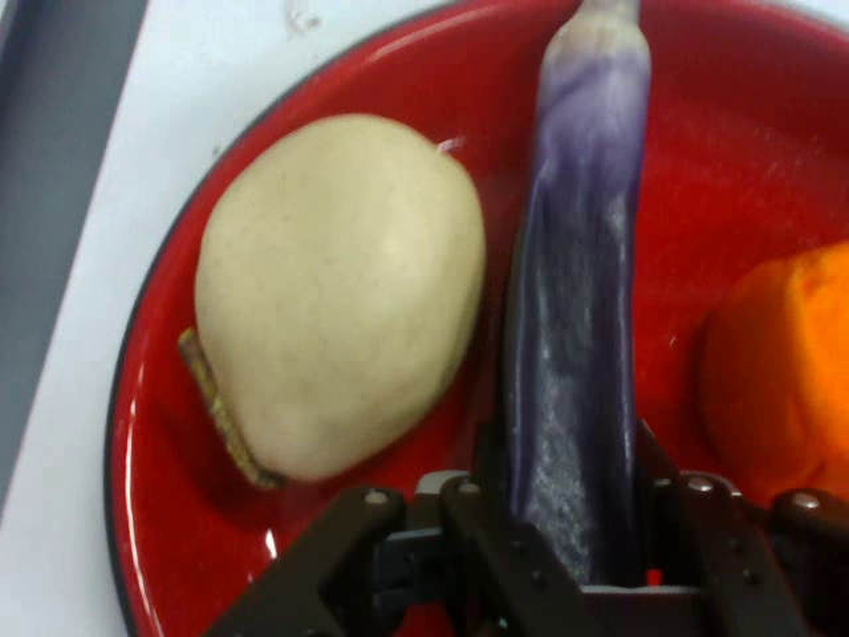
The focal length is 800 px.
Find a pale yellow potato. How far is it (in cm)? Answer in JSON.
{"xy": [342, 291], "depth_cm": 18.3}
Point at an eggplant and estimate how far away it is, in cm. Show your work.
Location: (576, 266)
Edge pixels: (511, 290), (630, 292)
Size in the image = √((630 − 511)² + (292 − 290)²) = 119 px
Real size ≈ 2.5 cm
Distance = focal length × real size / size in the image = 800 × 2.5 / 119 = 16.8 cm
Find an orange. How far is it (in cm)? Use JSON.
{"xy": [783, 373], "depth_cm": 17.8}
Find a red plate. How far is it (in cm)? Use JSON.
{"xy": [743, 120], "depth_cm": 23.7}
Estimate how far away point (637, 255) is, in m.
0.237
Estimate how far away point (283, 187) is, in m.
0.195
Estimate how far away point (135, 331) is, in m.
0.214
